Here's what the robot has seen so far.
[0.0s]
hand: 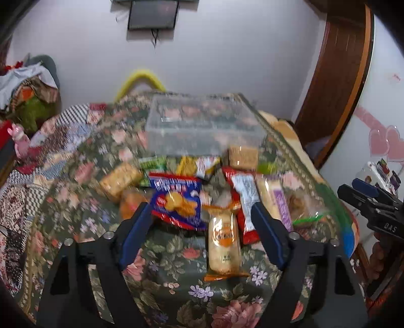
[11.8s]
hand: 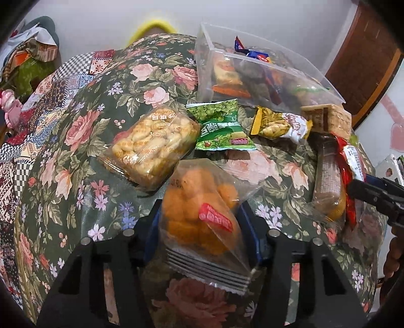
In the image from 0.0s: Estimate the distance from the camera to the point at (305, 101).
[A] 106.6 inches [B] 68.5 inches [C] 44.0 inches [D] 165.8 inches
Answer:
B
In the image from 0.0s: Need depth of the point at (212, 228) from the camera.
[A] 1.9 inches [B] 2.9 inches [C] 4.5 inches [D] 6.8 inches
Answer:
D
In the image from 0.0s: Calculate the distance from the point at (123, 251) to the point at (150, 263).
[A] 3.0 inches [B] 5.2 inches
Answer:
B
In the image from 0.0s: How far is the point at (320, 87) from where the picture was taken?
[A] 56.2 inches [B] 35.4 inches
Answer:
A
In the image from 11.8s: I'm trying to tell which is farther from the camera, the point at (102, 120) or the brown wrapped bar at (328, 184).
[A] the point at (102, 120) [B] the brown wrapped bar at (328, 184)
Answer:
A
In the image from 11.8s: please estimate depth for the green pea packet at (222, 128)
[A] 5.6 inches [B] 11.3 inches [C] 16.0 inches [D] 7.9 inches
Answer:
A
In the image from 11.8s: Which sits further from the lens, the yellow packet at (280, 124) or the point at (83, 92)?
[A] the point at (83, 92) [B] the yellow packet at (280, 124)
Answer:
A
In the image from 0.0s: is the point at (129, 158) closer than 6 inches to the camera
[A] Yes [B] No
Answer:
B
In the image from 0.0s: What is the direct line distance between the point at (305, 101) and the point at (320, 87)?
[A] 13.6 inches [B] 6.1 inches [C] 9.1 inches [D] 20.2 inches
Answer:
A
